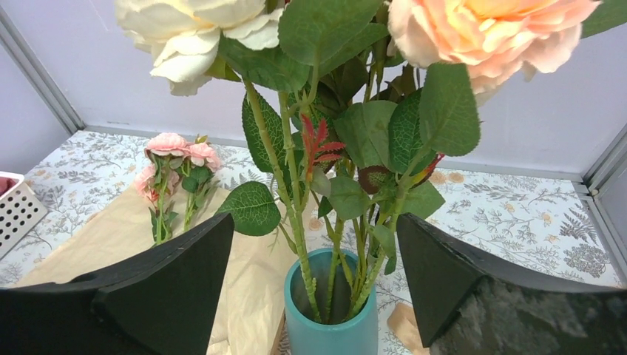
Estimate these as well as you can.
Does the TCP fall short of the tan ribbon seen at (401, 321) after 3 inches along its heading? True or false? False.
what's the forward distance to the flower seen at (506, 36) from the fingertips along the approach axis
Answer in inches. Around 0.9 inches.
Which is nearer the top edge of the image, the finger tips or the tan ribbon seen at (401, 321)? The finger tips.
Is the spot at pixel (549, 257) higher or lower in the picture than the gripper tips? Lower.
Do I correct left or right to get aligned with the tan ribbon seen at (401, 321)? Right.
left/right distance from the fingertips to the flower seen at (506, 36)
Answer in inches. 2.5 inches right.
